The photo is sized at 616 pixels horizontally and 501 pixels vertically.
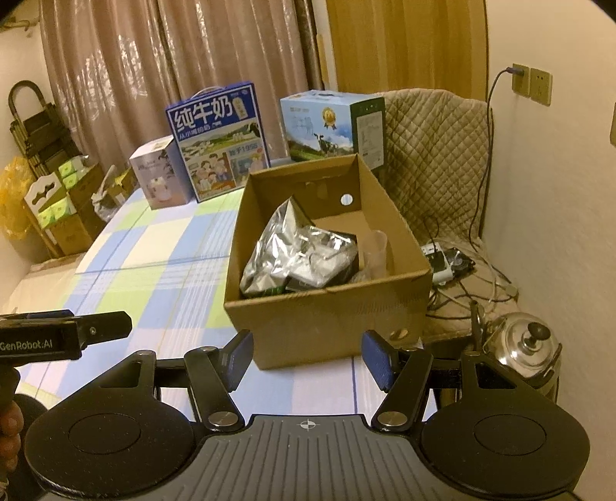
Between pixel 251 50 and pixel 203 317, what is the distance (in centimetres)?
152.7

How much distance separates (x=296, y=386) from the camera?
13.37 inches

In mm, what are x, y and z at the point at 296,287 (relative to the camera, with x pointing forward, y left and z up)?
(355, 14, -25)

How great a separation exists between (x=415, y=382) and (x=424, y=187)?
0.911 m

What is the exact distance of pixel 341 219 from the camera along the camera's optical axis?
0.591m

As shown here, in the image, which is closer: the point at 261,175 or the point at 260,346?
the point at 260,346

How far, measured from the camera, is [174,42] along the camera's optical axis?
1144 millimetres

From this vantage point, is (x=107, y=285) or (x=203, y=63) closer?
(x=107, y=285)

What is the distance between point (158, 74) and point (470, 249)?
187.9 centimetres

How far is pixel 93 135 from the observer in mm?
1490

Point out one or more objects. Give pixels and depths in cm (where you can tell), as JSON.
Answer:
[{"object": "clear plastic cup", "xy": [375, 251]}, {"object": "crumpled silver foil bag", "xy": [277, 246], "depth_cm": 40.3}]

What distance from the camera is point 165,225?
0.699 m

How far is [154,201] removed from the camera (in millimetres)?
757

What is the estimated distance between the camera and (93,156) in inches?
62.76

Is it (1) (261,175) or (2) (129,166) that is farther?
(2) (129,166)

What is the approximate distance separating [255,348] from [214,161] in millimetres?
553

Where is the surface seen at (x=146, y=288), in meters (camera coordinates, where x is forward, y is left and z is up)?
(0.526, 0.330, -0.044)

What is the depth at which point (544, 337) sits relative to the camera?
41.4 cm
